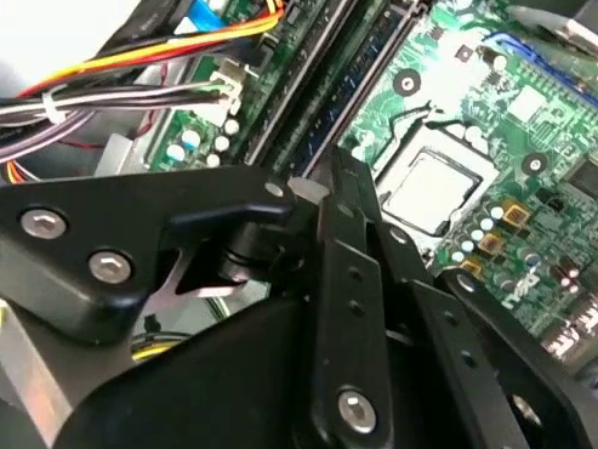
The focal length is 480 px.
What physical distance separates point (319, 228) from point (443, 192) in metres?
0.132

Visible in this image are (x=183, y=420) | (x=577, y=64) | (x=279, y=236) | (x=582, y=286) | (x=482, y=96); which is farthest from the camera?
(x=582, y=286)

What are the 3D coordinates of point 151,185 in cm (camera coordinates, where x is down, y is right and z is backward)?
(-0.8, -3.0, -9.6)

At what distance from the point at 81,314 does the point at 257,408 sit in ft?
0.093

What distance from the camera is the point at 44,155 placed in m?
0.230

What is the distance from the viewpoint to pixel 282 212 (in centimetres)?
11.3

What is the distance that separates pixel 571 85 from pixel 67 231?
0.661ft

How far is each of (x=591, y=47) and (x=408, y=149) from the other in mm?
90

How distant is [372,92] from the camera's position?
8.05 inches

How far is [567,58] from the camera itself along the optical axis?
0.149 m

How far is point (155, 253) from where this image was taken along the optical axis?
0.081 meters

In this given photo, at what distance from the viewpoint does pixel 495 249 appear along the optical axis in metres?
0.239

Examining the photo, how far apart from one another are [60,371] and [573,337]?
28.0 cm

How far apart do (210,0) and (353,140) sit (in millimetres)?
84

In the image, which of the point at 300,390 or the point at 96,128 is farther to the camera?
the point at 96,128

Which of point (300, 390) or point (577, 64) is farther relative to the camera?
point (577, 64)

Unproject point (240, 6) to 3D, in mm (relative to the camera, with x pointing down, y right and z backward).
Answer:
(-86, -23, -186)

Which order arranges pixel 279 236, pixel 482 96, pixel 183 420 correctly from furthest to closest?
pixel 482 96 > pixel 279 236 > pixel 183 420

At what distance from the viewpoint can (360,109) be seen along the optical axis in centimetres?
20.8

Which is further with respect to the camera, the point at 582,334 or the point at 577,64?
the point at 582,334

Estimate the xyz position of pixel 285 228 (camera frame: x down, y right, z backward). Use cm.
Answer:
(0.1, -0.3, -11.5)

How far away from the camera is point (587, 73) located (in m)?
0.148

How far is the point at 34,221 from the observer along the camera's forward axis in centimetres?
7.4
